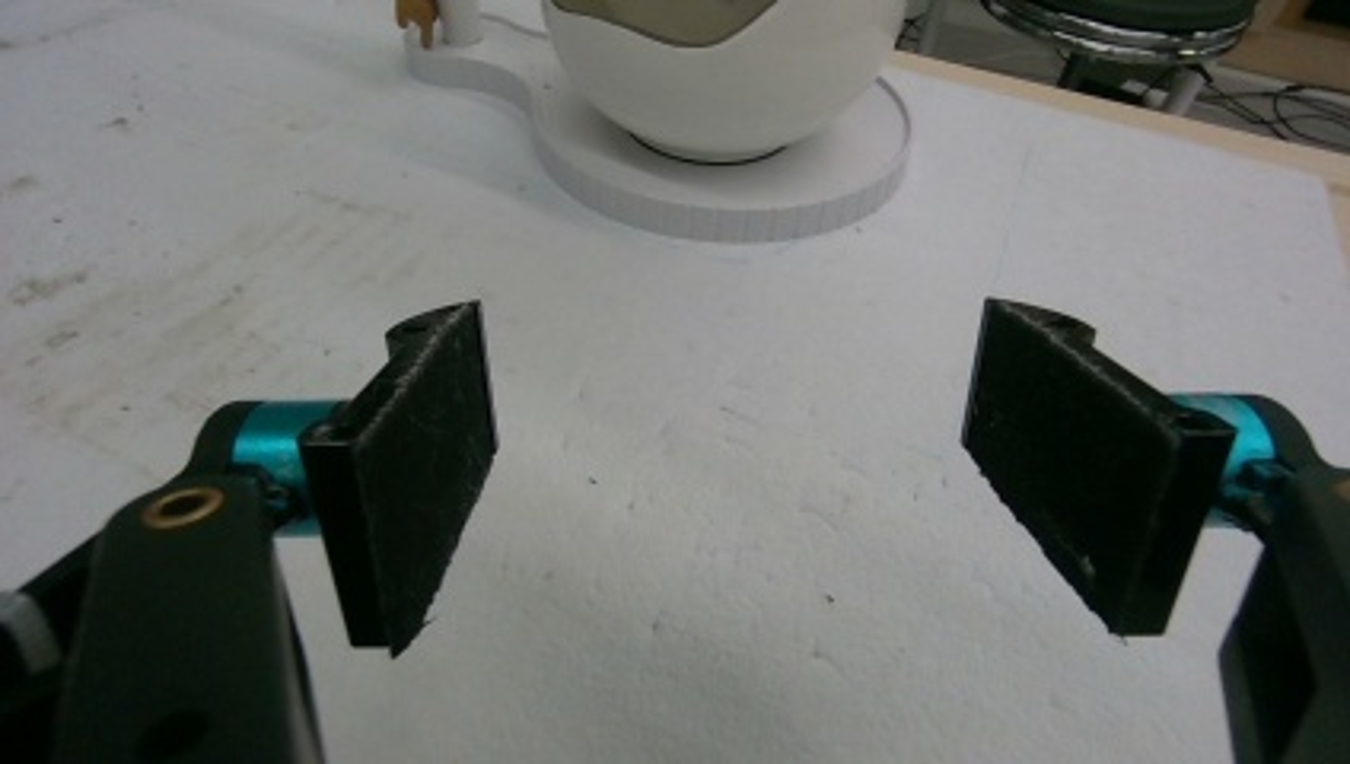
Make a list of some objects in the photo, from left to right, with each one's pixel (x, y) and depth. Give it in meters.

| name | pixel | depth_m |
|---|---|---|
| white round bowl | [794, 68] | 0.225 |
| white round base | [838, 176] | 0.274 |

